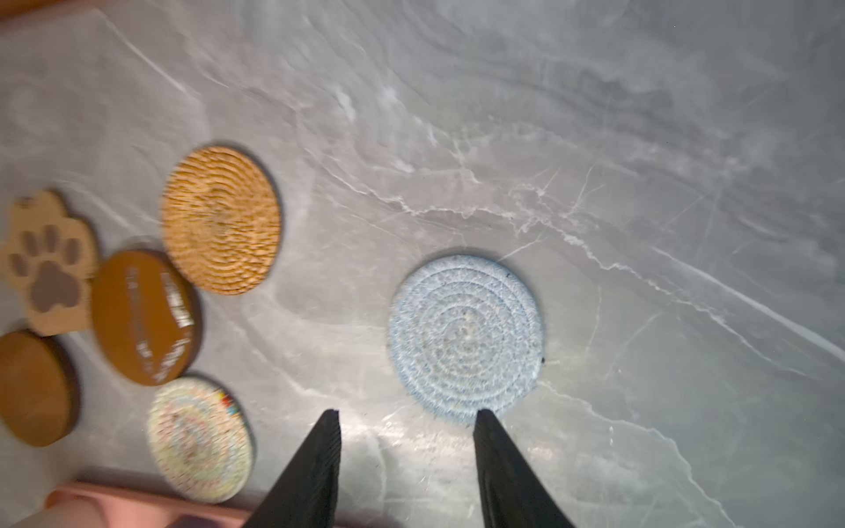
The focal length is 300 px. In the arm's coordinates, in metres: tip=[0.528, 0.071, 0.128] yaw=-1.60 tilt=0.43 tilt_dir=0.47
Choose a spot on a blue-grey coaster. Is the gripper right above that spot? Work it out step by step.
Blue-grey coaster: at (464, 328)
Spot straight below the gripper: (444, 320)
Gap right in the image ≈ 0.013 m
Gap up in the image ≈ -0.005 m
Image right, in the arm's axes = (cos(yaw), sin(yaw)) = (cos(-1.60), sin(-1.60)) = (-0.029, -1.000)
Image up, in the arm's axes = (-sin(yaw), cos(yaw)) = (1.000, -0.029)
Move = gap right × image right + gap up × image up = 0.013 × (-0.029, -1.000) + (-0.005) × (1.000, -0.029) = (-0.005, -0.013) m
New position = tip + move = (0.528, 0.071) + (-0.005, -0.013) = (0.523, 0.058) m
Length of the move = √((-0.005)² + (-0.013)²) = 0.014 m
Lined up (within 0.02 m)? 0.014 < 0.02, so yes
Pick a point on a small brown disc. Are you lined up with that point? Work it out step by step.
Small brown disc: at (145, 312)
Spot straight below the gripper: (444, 320)
Gap right in the image ≈ -0.248 m
Gap up in the image ≈ -0.006 m (measured parallel to the ground, though from here the point appears above the landing spot)
Image right, in the arm's axes = (cos(yaw), sin(yaw)) = (cos(-1.60), sin(-1.60)) = (-0.029, -1.000)
Image up, in the arm's axes = (-sin(yaw), cos(yaw)) = (1.000, -0.029)
Move = gap right × image right + gap up × image up = -0.248 × (-0.029, -1.000) + (-0.006) × (1.000, -0.029) = (0.001, 0.248) m
New position = tip + move = (0.528, 0.071) + (0.001, 0.248) = (0.529, 0.319) m
Length of the move = √(0.001² + 0.248²) = 0.248 m
Lined up (within 0.02 m)? 0.248 ≥ 0.02, so no
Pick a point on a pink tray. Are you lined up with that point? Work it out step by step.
Pink tray: at (130, 508)
Spot straight below the gripper: (444, 320)
Gap right in the image ≈ -0.301 m
Gap up in the image ≈ -0.192 m
Image right, in the arm's axes = (cos(yaw), sin(yaw)) = (cos(-1.60), sin(-1.60)) = (-0.029, -1.000)
Image up, in the arm's axes = (-sin(yaw), cos(yaw)) = (1.000, -0.029)
Move = gap right × image right + gap up × image up = -0.301 × (-0.029, -1.000) + (-0.192) × (1.000, -0.029) = (-0.183, 0.307) m
New position = tip + move = (0.528, 0.071) + (-0.183, 0.307) = (0.345, 0.378) m
Length of the move = √((-0.183)² + 0.307²) = 0.357 m
Lined up (within 0.02 m)? 0.357 ≥ 0.02, so no
